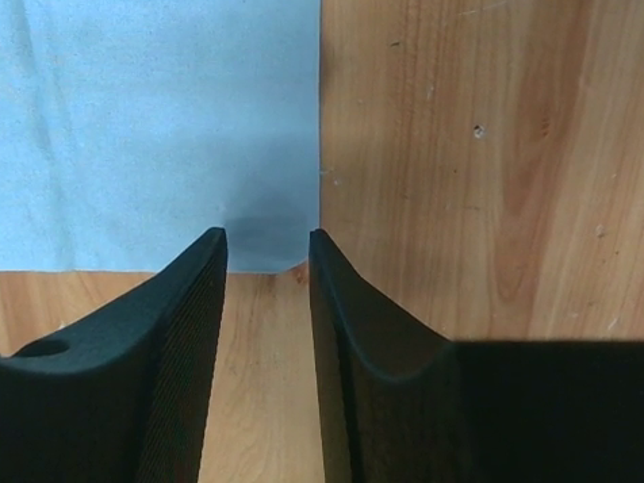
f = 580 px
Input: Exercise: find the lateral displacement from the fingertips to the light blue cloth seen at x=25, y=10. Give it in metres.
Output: left 0.054m
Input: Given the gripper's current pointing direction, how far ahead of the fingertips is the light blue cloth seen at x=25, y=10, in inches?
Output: 1.2in
